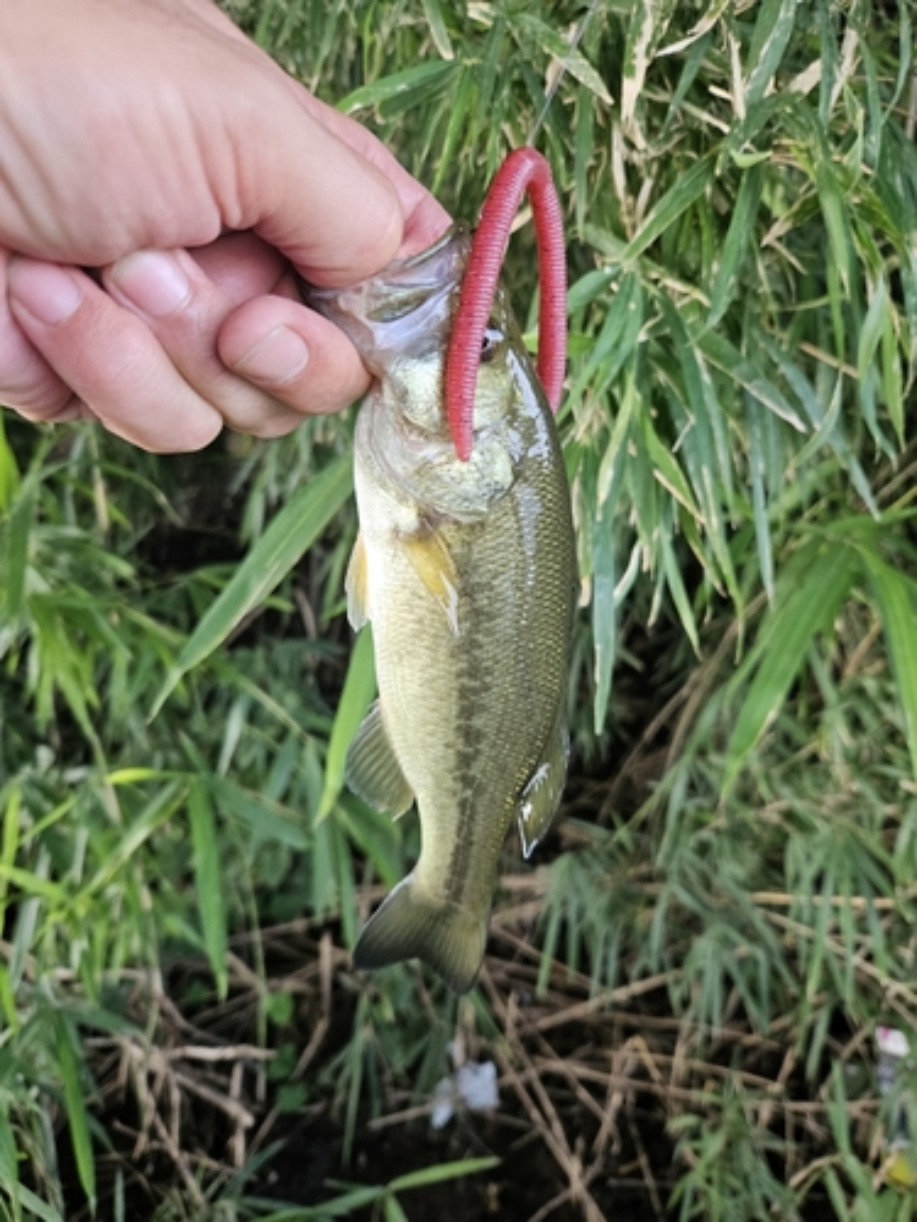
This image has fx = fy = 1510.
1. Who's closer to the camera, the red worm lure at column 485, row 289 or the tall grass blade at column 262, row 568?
the red worm lure
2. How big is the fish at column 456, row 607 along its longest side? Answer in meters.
0.155 meters
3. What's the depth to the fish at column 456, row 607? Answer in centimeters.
30.7 centimeters
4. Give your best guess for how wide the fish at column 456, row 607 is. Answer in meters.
0.045 meters
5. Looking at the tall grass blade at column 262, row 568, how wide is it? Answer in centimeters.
1.0 centimeters
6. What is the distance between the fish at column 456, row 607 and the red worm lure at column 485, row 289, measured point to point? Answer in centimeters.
6.9 centimeters
